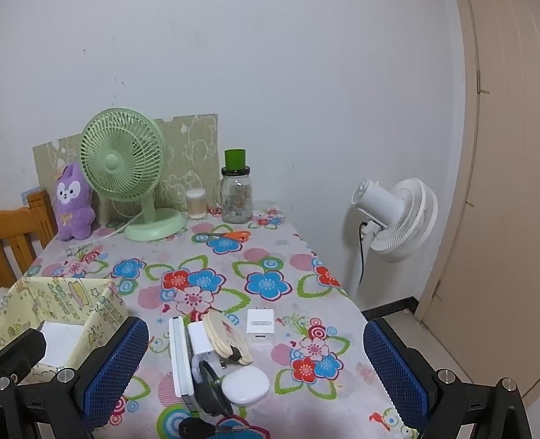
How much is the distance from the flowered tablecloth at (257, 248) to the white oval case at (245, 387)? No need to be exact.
34 centimetres
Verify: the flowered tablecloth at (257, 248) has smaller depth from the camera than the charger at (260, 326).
no
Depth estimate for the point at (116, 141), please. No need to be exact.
45 centimetres
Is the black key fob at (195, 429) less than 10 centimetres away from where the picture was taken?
no
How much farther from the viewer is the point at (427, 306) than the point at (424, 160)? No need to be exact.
26 centimetres
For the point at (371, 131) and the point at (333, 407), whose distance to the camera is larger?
the point at (371, 131)
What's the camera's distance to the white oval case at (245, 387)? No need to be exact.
24 centimetres
